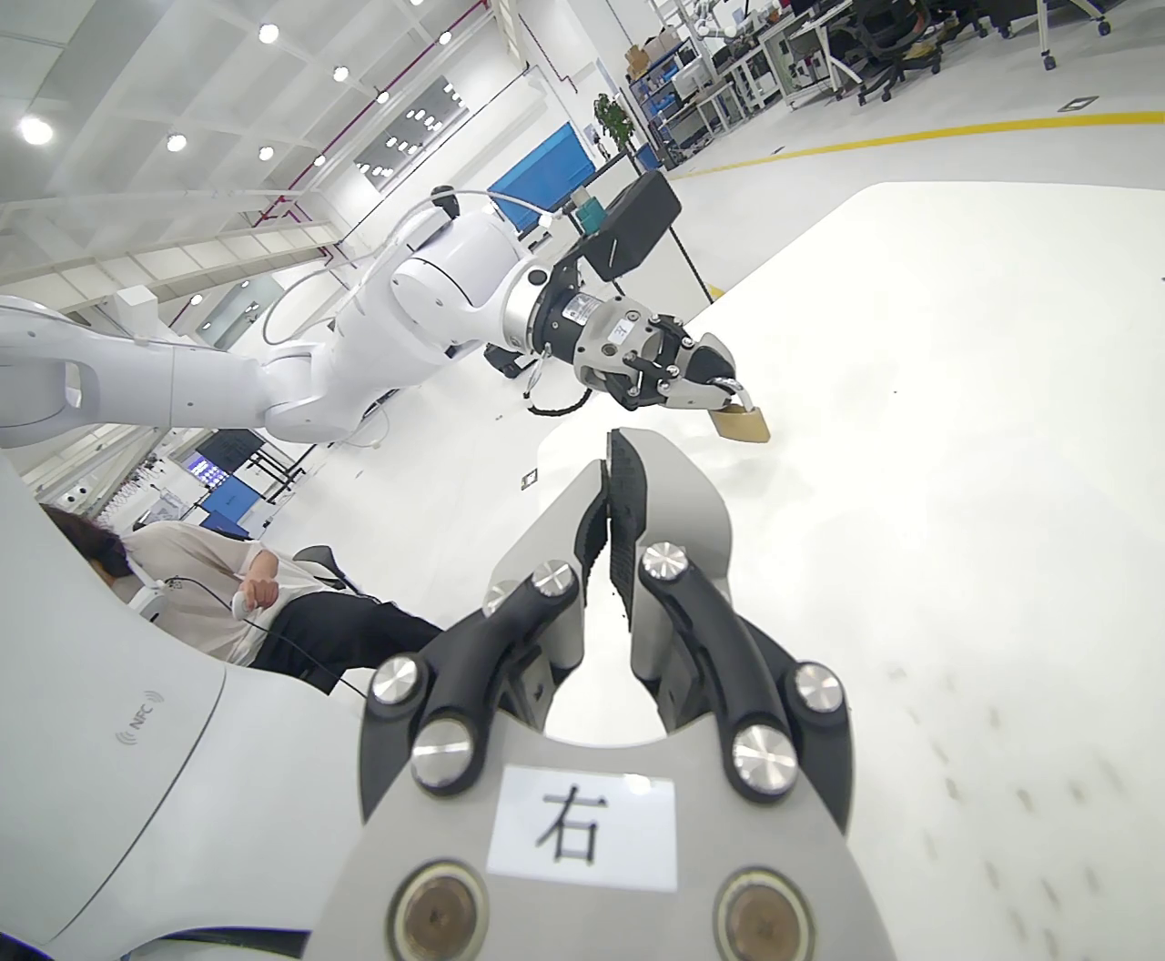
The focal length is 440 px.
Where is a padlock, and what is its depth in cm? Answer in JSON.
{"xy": [742, 425], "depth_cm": 34.4}
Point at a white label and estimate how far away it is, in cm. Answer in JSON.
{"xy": [560, 825], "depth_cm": 5.3}
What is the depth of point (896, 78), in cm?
294.0
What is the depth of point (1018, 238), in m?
0.323
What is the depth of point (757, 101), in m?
4.441
